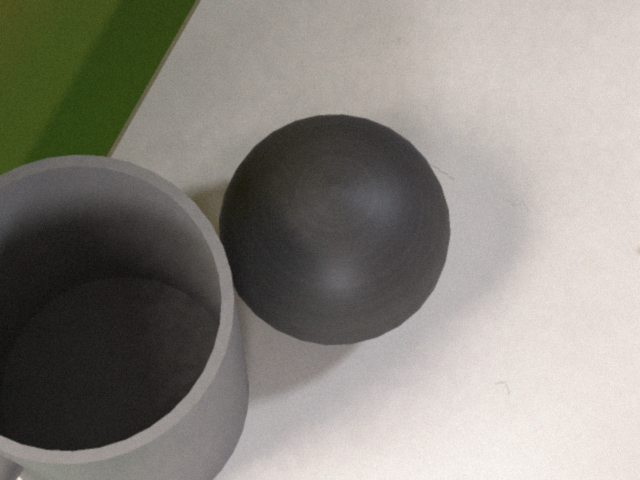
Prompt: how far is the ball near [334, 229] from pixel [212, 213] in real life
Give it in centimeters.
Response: 8.0 centimeters

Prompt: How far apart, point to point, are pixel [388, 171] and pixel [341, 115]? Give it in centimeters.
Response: 2.9 centimeters

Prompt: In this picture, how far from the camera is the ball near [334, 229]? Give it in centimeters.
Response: 41.4 centimeters

